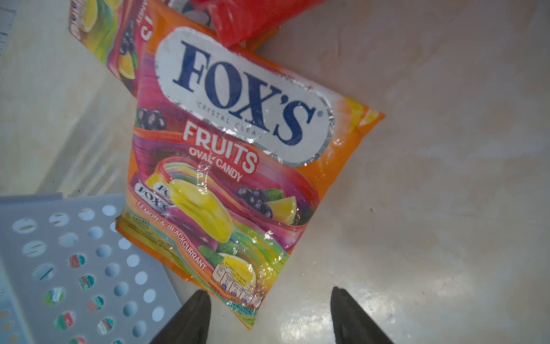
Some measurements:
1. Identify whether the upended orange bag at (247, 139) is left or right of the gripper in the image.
left
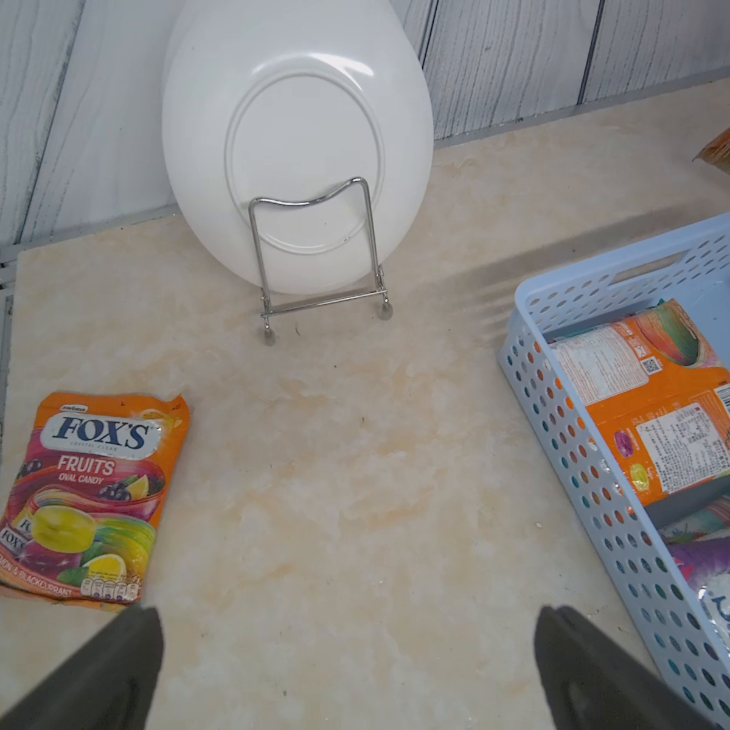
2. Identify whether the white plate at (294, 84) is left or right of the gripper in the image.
left
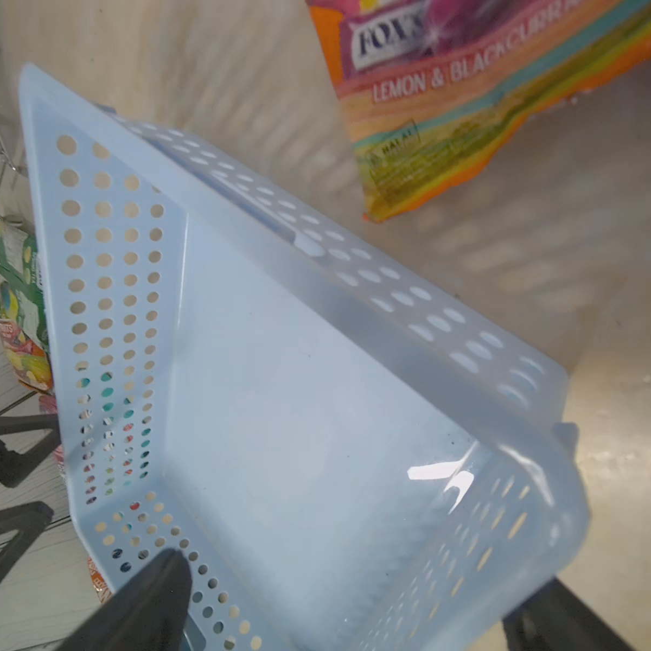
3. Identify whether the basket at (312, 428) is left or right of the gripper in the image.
left
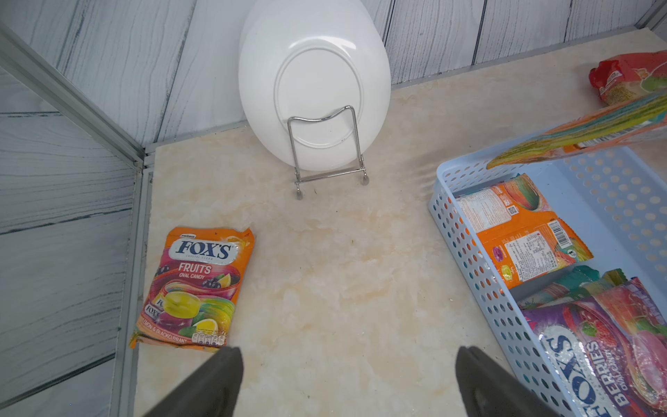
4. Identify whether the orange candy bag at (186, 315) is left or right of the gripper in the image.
left
